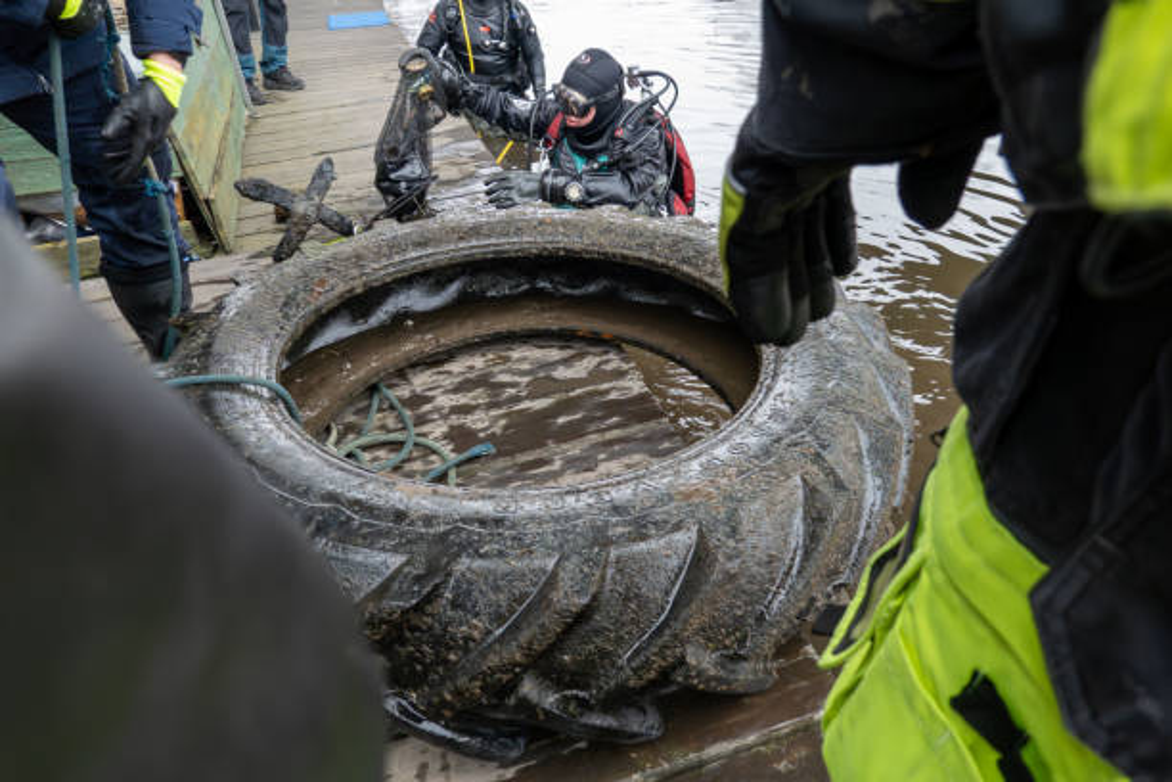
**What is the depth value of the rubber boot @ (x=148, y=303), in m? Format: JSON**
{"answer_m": 2.20}

